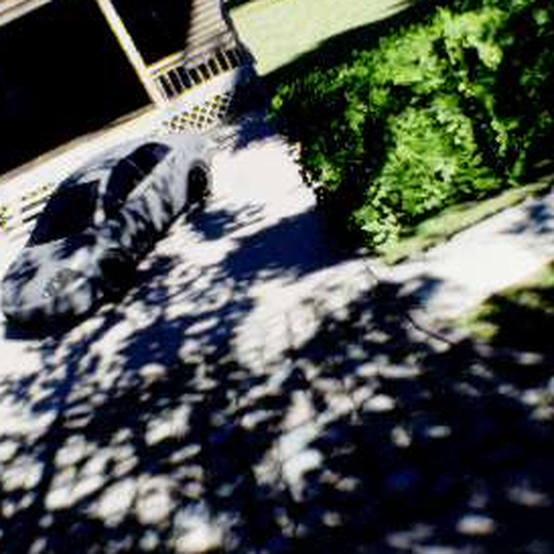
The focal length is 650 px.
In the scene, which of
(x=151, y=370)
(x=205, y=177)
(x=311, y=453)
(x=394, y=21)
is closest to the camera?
(x=311, y=453)

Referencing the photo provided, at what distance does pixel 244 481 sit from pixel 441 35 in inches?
196

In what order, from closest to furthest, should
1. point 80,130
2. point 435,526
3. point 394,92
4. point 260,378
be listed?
point 435,526 → point 260,378 → point 394,92 → point 80,130

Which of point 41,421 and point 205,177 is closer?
point 41,421

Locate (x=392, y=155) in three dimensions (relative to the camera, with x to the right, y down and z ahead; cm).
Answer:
(131, -139, 717)

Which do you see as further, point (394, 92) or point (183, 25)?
point (183, 25)

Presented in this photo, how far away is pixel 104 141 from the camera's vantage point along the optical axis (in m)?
16.6

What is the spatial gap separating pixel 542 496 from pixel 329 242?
4170 mm

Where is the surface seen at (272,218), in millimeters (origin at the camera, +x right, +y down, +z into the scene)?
(-46, -960, 10166)

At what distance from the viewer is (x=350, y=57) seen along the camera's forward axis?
1674cm

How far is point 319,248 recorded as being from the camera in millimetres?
8620

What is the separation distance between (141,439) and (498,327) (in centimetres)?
371

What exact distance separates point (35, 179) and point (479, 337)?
14.3m

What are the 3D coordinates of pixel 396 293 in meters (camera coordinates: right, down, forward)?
(1.27, 0.15, 6.81)

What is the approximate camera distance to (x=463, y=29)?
6.77 meters

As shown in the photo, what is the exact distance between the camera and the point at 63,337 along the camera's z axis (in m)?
9.98

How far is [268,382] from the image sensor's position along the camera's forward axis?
21.8 feet

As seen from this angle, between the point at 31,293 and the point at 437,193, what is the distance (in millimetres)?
6107

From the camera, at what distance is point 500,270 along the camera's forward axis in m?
6.31

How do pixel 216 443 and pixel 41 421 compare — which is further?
pixel 41 421

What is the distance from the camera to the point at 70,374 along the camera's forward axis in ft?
29.2

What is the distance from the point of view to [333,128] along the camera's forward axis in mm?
7063

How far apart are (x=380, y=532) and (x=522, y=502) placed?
3.23ft
